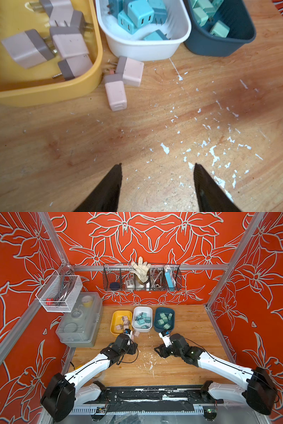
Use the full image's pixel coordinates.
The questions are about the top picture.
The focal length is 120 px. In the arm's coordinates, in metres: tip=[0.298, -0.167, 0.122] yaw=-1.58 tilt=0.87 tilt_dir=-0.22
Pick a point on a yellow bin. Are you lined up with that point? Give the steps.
Yellow bin: at (39, 93)
Going straight down, the gripper lands at: (140, 161)
Offset right in the picture ≈ -0.128 m
Offset up in the picture ≈ 0.073 m
Picture right, in the arm's axes = (cos(yaw), sin(yaw)) = (cos(-1.58), sin(-1.58)) = (-0.009, -1.000)
Picture up, in the arm's axes = (-sin(yaw), cos(yaw)) = (1.000, -0.009)
Move = offset right · picture right + offset up · picture up = -0.128 · (-0.009, -1.000) + 0.073 · (1.000, -0.009) = (0.074, 0.127) m
New position = tip + move = (0.298, -0.167) + (0.074, 0.127) = (0.372, -0.040) m
Distance to move = √(0.074² + 0.127²) = 0.147 m
Lined up (within 0.02 m)? 0.147 ≥ 0.02, so no
